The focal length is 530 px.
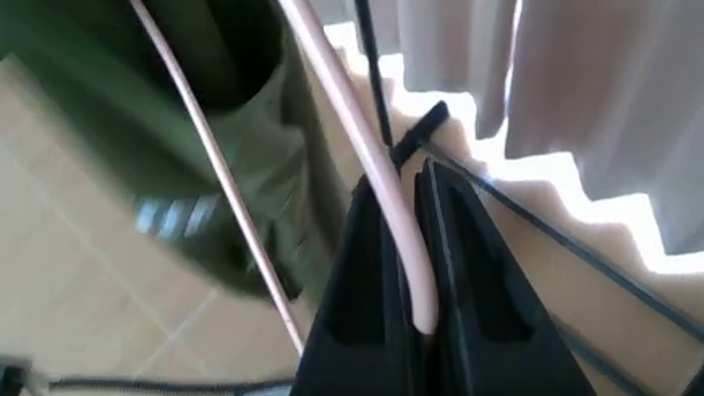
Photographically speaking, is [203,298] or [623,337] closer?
[623,337]

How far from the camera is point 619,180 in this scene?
38.13 inches

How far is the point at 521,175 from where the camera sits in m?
1.064

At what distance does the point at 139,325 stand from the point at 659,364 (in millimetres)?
1022

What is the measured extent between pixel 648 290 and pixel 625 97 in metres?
0.366

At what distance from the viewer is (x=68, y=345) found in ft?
3.816

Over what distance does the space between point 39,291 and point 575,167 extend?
122.0 centimetres

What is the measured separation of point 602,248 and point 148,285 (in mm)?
951

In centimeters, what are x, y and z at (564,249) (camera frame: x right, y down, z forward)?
(40.6, 9.9, 99.1)

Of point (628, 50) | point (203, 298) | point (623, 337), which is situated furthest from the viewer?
point (203, 298)

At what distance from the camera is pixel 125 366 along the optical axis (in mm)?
1113

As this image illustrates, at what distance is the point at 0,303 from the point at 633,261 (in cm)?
138.1

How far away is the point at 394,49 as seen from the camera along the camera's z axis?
44.50 inches

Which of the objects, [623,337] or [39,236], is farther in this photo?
[39,236]

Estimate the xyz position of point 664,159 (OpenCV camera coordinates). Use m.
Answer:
(0.519, -0.065, 0.849)

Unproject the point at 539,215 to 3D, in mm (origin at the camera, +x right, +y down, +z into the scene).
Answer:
(371, 35, 1025)

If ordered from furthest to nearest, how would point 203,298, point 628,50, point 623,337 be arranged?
point 203,298, point 623,337, point 628,50

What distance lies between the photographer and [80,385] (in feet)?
3.663

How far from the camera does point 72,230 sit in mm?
1277

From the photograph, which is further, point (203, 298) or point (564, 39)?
point (203, 298)

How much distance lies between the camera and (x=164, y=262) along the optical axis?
118.9 centimetres

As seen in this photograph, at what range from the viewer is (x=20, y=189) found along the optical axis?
4.462ft

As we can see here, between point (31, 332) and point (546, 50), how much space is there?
3.992 feet
